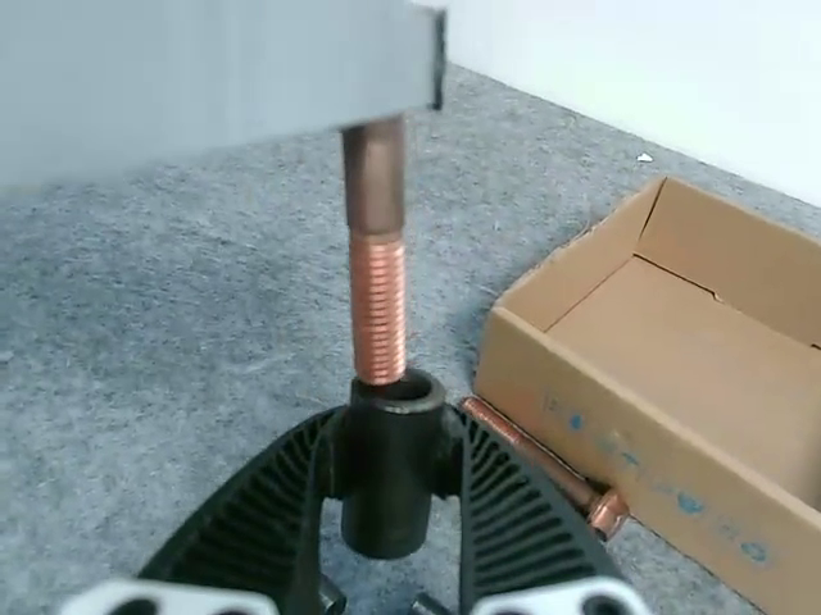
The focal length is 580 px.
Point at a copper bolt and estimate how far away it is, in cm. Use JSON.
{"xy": [606, 511], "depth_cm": 20.3}
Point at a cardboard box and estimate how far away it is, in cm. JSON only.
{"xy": [654, 351], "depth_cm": 28.0}
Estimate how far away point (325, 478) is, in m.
0.11
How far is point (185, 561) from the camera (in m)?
0.08
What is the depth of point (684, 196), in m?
0.30
